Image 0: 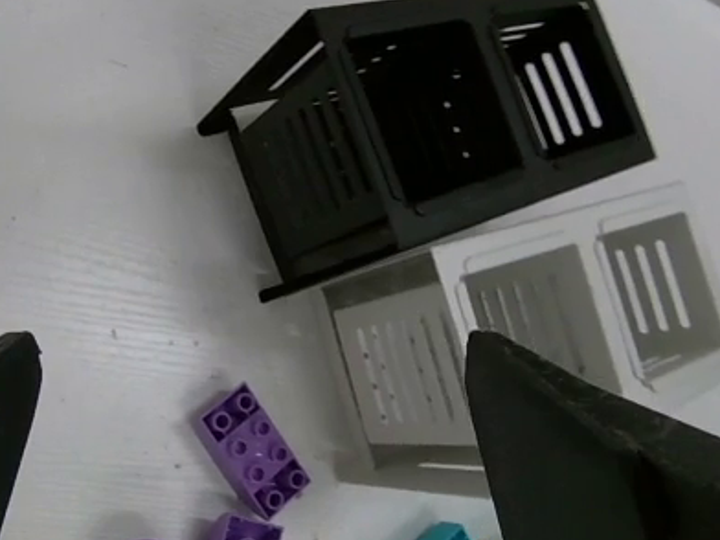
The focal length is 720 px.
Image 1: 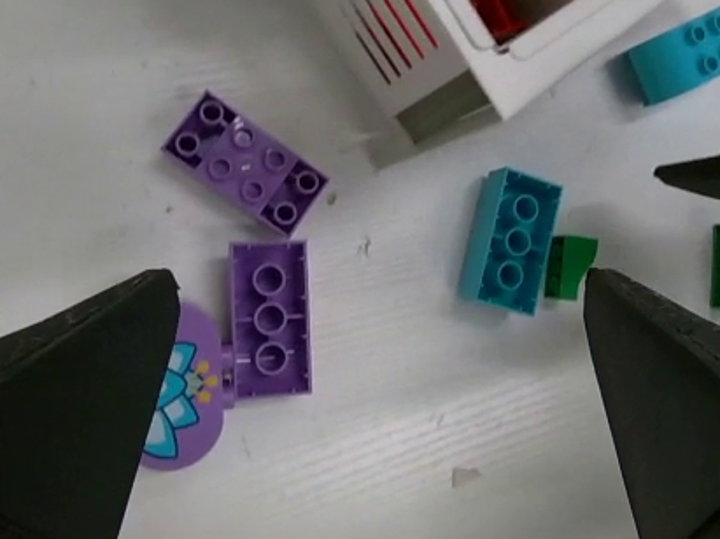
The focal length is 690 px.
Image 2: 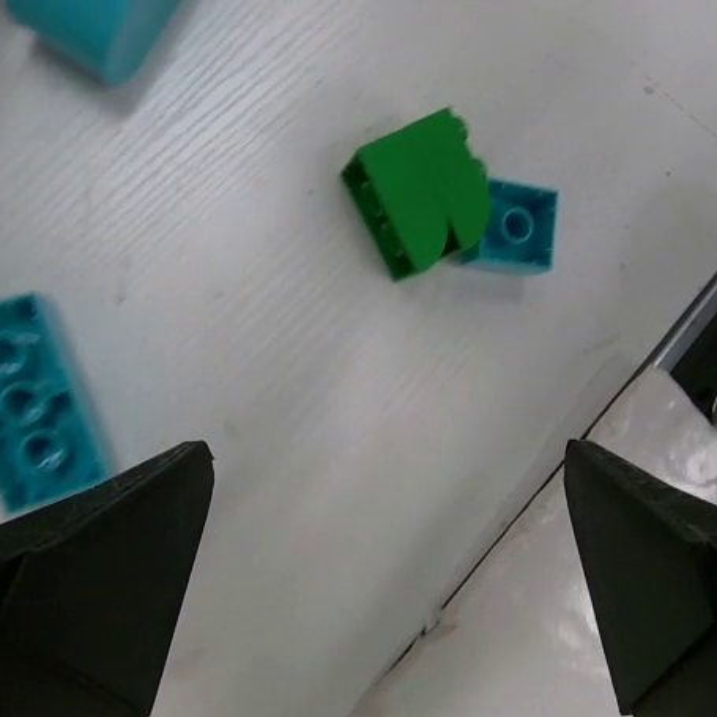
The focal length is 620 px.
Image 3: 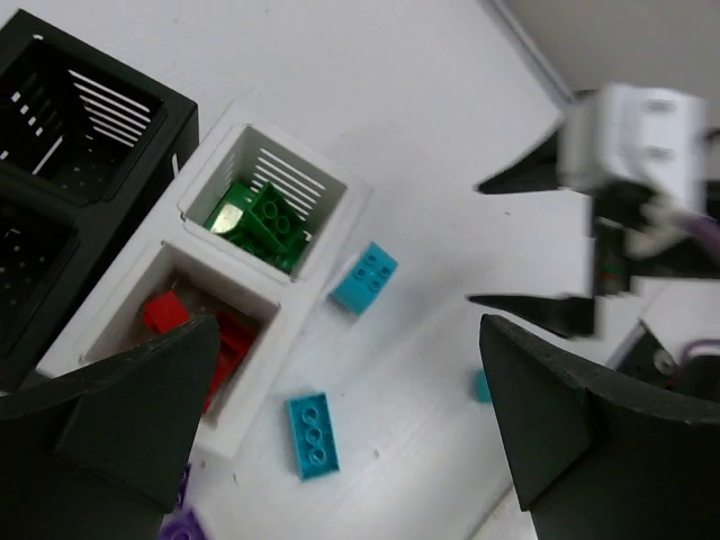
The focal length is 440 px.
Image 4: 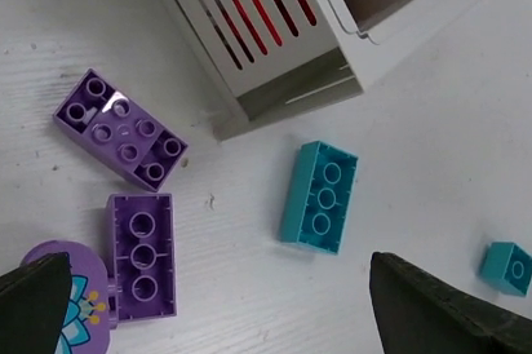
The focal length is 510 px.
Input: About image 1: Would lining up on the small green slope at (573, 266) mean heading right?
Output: Yes
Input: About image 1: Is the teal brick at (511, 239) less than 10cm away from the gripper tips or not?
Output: No
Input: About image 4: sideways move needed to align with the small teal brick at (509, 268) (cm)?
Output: Right by 21.4cm
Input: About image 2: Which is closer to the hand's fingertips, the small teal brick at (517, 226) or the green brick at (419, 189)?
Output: The green brick
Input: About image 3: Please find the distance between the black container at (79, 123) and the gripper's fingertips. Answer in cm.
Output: 29.5cm
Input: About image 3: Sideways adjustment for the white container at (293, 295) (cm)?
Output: Left by 3.5cm
